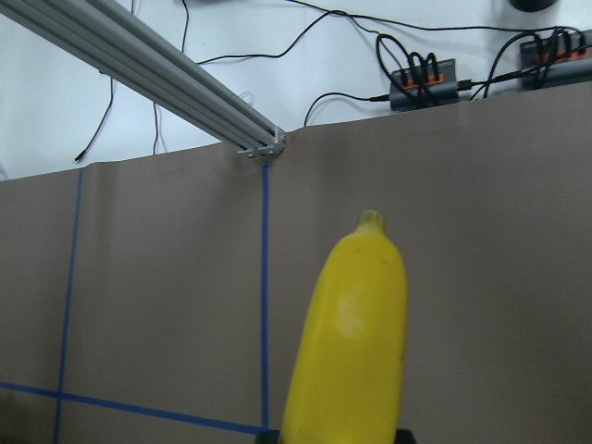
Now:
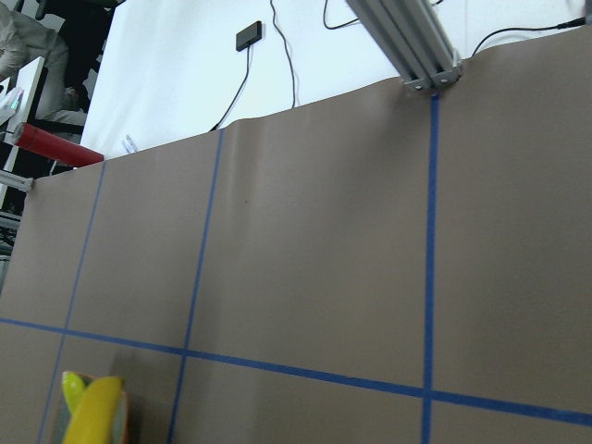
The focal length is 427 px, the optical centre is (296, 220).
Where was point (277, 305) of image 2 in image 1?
[140, 352]
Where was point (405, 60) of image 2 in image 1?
[231, 139]
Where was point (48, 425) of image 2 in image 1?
out of view
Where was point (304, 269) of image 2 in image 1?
[162, 319]
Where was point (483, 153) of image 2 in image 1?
[301, 221]
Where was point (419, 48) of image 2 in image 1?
[239, 133]
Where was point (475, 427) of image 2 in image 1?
out of view
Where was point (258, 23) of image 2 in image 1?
hidden
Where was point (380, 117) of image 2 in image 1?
[222, 177]
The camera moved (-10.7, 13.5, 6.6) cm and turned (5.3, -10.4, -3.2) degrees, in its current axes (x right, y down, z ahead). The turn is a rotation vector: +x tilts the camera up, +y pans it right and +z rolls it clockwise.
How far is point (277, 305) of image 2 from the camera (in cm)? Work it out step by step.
Same point in image 1: (140, 352)
Lens distortion: small
Without the rotation = (140, 352) rotated by (-5.3, 10.4, 3.2) degrees = (212, 382)
Parallax in y = 382 - 305 = 77 px
Pixels from centre = 382 - 220 = 162 px
Depth = (focal length * move down - pixels from centre * move ahead) / parallax = (427 * 13.5 - 162 * 6.6) / 77 = (5764.5 - 1069.2) / 77 = 4695.3 / 77 = 61.0 cm
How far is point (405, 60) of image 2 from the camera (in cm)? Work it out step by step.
Same point in image 1: (231, 139)
Lens distortion: small
Without the rotation = (231, 139) rotated by (-5.3, 10.4, 3.2) degrees = (313, 179)
Parallax in y = 179 - 60 = 119 px
Pixels from centre = 179 - 220 = -41 px
Depth = (focal length * move down - pixels from centre * move ahead) / parallax = (427 * 13.5 - (-41) * 6.6) / 119 = (5764.5 - (-270.6)) / 119 = 6035.1 / 119 = 50.7 cm
